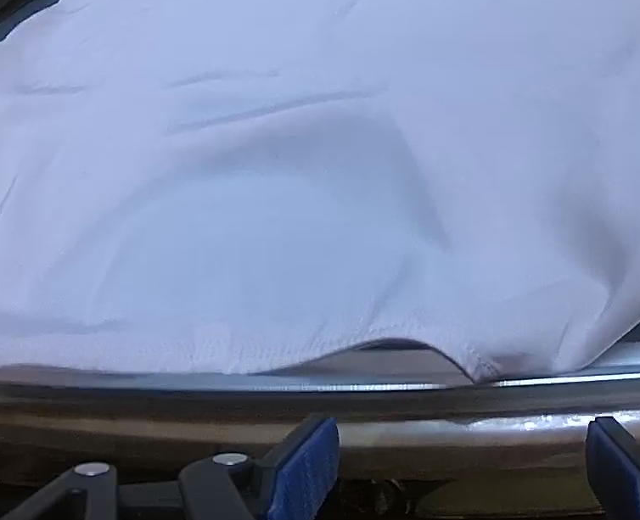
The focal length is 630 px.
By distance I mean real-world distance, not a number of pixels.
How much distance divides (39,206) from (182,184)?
0.081 metres

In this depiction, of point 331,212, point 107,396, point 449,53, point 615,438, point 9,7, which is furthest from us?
point 9,7

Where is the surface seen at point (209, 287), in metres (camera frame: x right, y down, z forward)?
(-0.043, 0.010, 0.244)

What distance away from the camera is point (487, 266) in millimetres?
221

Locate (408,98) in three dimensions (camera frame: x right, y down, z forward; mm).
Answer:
(42, -81, 309)

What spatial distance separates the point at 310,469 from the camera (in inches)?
4.38

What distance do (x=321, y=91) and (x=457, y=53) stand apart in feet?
0.263

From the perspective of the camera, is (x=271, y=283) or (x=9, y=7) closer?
(x=271, y=283)

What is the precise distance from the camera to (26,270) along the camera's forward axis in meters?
0.269

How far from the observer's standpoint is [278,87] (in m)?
0.337

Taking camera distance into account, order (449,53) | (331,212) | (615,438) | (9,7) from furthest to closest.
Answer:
(9,7) > (449,53) > (331,212) > (615,438)

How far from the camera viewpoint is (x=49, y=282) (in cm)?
26.1

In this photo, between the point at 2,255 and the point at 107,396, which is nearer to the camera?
the point at 107,396

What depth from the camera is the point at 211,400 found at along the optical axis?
0.207 m

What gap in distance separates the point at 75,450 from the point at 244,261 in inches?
3.90

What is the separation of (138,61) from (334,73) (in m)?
0.142

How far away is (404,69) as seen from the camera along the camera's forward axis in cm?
33.2

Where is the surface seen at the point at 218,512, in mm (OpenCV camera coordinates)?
(-15, 33, 80)

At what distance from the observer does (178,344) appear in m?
0.222

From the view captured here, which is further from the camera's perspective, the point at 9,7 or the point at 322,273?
the point at 9,7

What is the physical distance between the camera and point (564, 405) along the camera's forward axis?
19.0 centimetres

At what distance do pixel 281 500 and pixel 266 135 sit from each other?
0.236 meters

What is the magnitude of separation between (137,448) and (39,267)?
0.104 m
